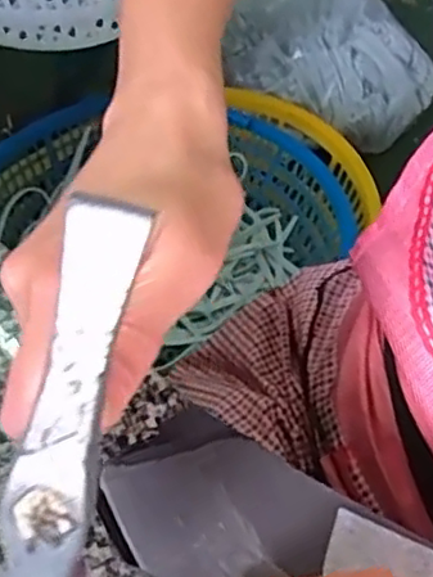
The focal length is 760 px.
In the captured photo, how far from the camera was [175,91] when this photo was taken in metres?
0.288

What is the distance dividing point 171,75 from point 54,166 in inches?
33.03

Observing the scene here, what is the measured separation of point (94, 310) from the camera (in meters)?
0.200

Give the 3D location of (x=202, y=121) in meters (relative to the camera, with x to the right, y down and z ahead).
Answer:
(-0.005, -0.064, 0.284)

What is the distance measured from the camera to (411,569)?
302 mm

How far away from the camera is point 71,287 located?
19.9cm

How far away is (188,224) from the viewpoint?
0.258m

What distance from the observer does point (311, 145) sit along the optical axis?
1.181 metres

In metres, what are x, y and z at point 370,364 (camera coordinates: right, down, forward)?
(0.091, 0.043, 0.454)

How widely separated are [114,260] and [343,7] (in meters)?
1.365

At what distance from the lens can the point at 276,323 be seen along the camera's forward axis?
0.537 m

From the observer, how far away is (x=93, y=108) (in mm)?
1103

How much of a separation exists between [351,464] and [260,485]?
14.3cm

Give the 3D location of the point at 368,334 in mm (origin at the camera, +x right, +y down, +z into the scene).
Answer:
(92, 26, 465)

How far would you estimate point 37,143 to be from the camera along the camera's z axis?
3.552 ft

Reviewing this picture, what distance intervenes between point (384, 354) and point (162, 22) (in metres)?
0.239
